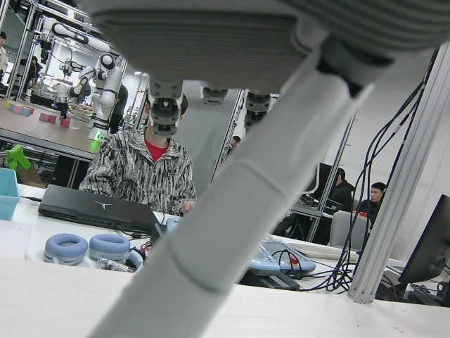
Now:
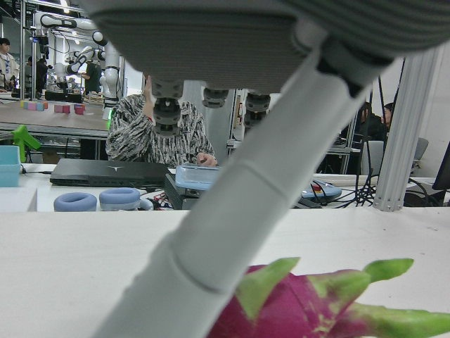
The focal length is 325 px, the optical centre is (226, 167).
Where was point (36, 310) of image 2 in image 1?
out of view
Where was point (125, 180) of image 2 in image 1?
[113, 222]
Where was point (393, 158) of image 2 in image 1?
[372, 255]
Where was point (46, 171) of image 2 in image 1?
[34, 197]
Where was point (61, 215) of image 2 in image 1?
[62, 268]
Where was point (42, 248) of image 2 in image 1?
[47, 311]
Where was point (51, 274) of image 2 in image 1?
out of view
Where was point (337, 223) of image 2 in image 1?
[316, 312]
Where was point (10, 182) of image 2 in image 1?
[5, 214]
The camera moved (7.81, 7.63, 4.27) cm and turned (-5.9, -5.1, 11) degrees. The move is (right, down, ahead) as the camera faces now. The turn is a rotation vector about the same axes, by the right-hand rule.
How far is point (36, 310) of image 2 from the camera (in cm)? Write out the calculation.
Same point in image 1: out of view, so can't triangulate
Depth ≈ 30.5 cm
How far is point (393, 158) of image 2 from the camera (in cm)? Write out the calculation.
Same point in image 1: (372, 255)
Lens distortion: small
With the camera's turn undone = (372, 255) rotated by (5.9, 5.1, -11) degrees = (417, 191)
Disparity in y = 191 - 158 = 33 px
Pixels from centre = 191 - 167 = 24 px
Depth = (focal length * move down - pixels from centre * move ahead) / disparity = (325 * 7.63 - 24 * 4.27) / 33 = (2479.75 - 102.48) / 33 = 2377.27 / 33 = 72.0 cm
